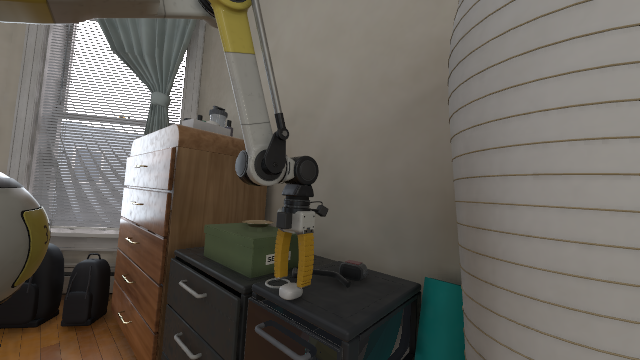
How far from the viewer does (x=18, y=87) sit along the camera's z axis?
1741mm

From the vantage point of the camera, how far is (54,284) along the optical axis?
1.422m

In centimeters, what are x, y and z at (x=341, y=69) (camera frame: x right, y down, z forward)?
(9.5, -48.7, 108.7)

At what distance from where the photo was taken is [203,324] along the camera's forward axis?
2.449ft

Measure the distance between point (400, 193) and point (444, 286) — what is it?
0.329m

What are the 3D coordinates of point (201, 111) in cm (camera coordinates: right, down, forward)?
(-95.0, -54.9, 197.8)

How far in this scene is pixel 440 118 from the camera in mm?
796

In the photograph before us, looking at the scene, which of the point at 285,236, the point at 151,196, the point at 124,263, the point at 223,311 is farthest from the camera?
the point at 124,263

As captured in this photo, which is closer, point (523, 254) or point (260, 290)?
point (523, 254)

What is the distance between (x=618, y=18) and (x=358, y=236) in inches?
32.06

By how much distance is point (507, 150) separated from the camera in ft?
1.127

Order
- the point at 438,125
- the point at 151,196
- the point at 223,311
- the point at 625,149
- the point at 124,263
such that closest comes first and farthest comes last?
1. the point at 625,149
2. the point at 223,311
3. the point at 438,125
4. the point at 151,196
5. the point at 124,263

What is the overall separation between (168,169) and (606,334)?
3.962ft

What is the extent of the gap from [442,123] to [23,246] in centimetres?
92.5

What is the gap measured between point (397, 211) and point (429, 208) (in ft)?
0.356

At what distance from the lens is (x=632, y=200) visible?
0.268 m

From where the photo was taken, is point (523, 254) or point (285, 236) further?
point (285, 236)

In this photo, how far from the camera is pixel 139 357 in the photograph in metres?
1.048

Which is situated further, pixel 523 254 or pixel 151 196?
pixel 151 196

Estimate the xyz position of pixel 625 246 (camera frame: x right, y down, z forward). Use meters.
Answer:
(0.335, 0.073, 0.271)

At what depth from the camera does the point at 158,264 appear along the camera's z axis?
3.245 feet

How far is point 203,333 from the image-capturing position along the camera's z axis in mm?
742

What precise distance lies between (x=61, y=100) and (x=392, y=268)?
252.9 cm
